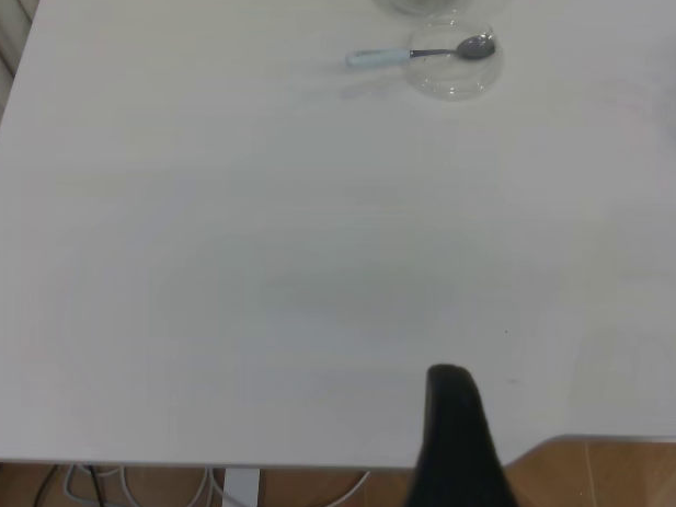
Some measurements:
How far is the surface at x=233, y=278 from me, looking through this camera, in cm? About 50.5 centimeters.
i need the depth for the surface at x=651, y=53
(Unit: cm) About 59.5 centimeters.
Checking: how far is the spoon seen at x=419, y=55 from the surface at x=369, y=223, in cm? About 17.6 centimeters.
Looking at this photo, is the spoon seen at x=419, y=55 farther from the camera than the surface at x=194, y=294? Yes.
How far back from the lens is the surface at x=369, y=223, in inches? About 20.6 inches.
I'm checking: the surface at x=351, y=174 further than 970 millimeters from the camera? No.
